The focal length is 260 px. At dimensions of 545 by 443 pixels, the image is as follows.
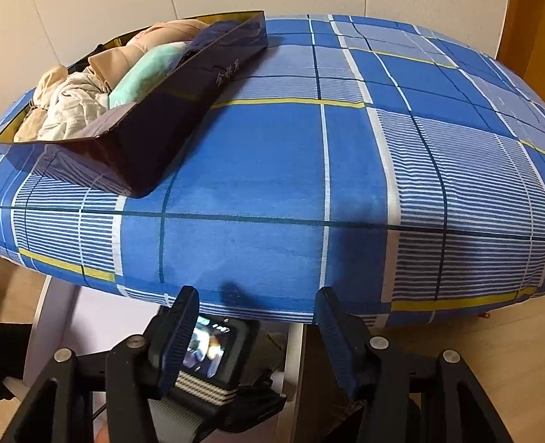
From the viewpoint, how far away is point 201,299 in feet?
0.475

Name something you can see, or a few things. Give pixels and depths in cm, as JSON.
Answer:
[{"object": "clothes box", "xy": [157, 114], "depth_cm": 13.7}, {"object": "bed", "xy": [299, 164], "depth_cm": 15.1}]

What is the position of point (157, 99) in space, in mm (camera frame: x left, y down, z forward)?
(68, -74, 132)

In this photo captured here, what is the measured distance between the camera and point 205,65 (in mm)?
166

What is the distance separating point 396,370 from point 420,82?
0.268 metres

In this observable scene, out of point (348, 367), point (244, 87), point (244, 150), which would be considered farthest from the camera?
point (244, 87)

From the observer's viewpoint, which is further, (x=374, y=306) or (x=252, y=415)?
(x=252, y=415)

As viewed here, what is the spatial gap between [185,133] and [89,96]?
11.6cm

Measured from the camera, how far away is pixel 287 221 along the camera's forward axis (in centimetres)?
13.9

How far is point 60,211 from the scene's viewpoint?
155mm

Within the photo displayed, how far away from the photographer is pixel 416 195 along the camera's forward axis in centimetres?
13.6

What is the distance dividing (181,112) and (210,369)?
17.7 cm

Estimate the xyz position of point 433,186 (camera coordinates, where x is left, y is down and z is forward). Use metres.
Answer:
(-0.100, -0.021, 0.137)

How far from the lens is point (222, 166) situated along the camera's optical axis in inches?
6.10

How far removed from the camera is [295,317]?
0.143 metres

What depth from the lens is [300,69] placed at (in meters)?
0.223

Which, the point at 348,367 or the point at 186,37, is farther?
the point at 186,37

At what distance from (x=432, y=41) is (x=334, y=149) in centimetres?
40.0
